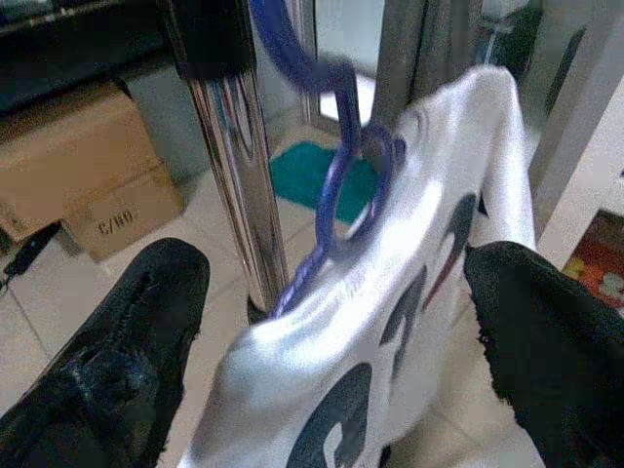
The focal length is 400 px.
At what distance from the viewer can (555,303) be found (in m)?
0.073

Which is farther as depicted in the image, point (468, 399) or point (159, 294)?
point (468, 399)

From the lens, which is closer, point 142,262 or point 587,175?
point 142,262

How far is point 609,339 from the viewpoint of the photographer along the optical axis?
0.063m

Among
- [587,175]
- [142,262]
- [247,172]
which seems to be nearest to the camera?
[142,262]

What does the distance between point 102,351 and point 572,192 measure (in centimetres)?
77.2

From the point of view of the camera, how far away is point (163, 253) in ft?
0.287

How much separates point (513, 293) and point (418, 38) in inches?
39.59

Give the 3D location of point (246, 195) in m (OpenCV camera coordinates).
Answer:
(-0.026, -0.013, 0.157)

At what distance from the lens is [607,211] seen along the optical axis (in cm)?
66.6

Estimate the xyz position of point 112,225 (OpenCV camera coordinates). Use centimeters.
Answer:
(-60.1, -0.6, 118.9)

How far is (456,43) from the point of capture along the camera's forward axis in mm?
916

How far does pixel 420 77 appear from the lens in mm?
994

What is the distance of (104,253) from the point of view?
1.212 meters

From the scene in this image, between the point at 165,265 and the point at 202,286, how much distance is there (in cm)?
1.1

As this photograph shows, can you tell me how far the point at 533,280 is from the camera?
81 millimetres

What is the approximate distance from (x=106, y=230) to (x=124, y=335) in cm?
126.0

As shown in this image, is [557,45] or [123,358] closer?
[123,358]

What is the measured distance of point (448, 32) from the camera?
907 millimetres

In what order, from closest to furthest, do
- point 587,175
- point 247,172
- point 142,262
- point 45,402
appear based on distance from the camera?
point 45,402
point 142,262
point 247,172
point 587,175

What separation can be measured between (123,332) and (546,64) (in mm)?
1195

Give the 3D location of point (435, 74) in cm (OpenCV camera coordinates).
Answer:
(30.0, -37.4, 96.8)
